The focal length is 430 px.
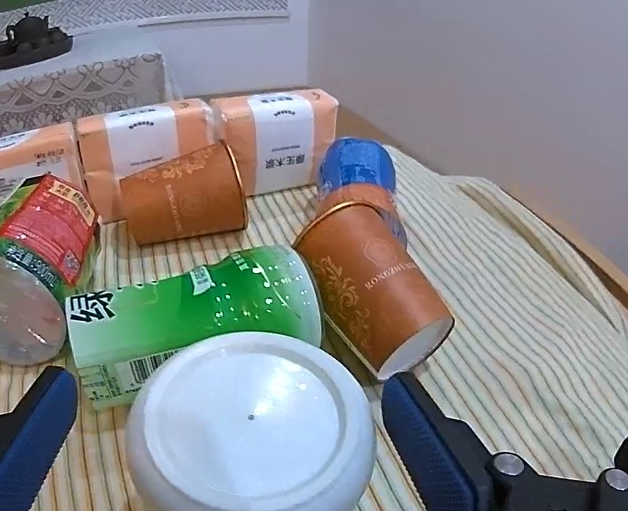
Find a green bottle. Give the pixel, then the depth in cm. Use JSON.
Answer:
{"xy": [194, 313], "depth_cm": 18.7}

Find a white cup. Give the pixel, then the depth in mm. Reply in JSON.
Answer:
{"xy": [250, 460], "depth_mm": 99}

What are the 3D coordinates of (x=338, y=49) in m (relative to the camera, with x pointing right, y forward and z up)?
(0.121, 1.542, 0.790)

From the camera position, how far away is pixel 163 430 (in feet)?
0.326

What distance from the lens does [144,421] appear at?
0.100m

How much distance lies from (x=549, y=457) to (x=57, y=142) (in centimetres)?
39.2

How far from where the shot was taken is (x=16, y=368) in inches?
8.12

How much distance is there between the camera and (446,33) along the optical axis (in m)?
1.045

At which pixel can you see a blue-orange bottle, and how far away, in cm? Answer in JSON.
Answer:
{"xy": [358, 173], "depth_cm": 30.4}

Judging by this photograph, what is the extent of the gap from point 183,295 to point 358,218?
107mm

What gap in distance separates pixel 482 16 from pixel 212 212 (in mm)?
982

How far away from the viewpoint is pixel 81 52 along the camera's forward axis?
93.4 cm

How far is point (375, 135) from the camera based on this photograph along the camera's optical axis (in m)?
1.406

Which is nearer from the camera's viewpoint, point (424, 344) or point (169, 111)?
point (424, 344)

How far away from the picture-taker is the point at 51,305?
185mm

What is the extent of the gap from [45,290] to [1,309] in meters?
0.032

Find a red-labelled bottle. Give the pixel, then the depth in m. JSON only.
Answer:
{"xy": [25, 271], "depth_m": 0.172}

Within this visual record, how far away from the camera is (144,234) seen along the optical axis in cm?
29.3

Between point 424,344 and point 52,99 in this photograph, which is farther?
point 52,99

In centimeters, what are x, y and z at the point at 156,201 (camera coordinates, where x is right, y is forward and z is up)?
(-11.0, 28.6, 3.8)

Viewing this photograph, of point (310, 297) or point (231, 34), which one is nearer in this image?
point (310, 297)
